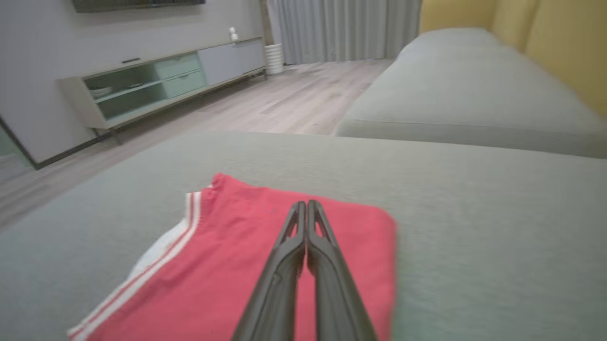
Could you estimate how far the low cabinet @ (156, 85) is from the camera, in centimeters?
About 191.9 centimeters.

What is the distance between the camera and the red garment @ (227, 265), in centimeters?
About 18.6 centimeters.

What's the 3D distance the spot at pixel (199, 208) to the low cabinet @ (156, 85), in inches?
About 86.7 inches.

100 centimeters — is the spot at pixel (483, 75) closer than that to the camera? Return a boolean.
True

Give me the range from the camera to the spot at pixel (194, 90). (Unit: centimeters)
About 217.3 centimeters.

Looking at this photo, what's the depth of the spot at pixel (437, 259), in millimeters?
About 182 millimeters.

